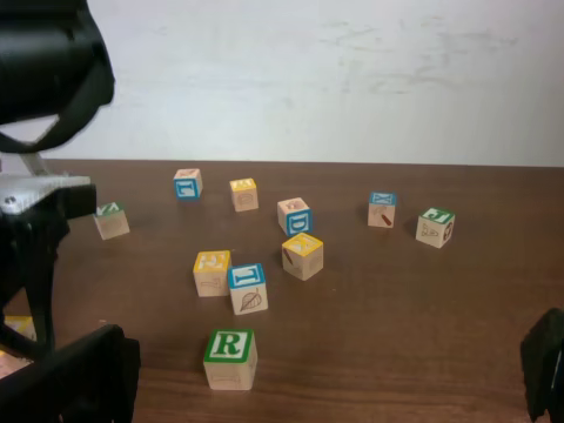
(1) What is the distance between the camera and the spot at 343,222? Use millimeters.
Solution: 461 millimeters.
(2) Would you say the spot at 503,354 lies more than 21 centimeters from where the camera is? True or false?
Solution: True.
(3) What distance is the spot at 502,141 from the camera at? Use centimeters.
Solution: 56.2 centimeters.
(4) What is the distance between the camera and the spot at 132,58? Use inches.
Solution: 23.0 inches.
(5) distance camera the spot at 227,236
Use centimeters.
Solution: 44.8 centimeters.
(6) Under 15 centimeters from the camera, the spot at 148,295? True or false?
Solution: False.
